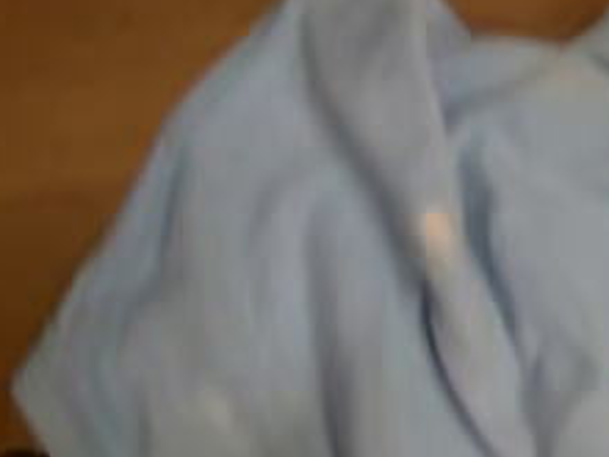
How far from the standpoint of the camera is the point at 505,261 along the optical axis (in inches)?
11.82

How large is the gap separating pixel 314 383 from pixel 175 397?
0.138 feet

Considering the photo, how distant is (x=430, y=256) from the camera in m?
0.298

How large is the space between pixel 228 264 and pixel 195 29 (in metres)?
0.079

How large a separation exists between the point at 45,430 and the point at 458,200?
146 mm

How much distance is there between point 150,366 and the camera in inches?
11.17

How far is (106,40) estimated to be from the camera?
30.0cm

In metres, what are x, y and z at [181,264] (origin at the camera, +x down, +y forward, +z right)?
(0.011, 0.290, -0.037)

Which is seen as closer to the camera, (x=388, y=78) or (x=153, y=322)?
(x=153, y=322)

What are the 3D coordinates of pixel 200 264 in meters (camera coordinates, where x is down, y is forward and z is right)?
(0.011, 0.290, -0.031)

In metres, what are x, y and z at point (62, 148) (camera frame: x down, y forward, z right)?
(-0.025, 0.293, -0.074)

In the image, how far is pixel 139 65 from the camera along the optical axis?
0.983 feet

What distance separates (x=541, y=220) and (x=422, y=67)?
67 millimetres

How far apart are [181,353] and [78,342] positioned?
0.030 metres

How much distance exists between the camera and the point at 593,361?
0.297 meters

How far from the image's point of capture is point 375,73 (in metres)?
0.307

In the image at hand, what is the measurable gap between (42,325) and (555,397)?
0.163m

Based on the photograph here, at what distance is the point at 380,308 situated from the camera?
0.293m

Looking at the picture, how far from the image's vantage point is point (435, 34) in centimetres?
31.2
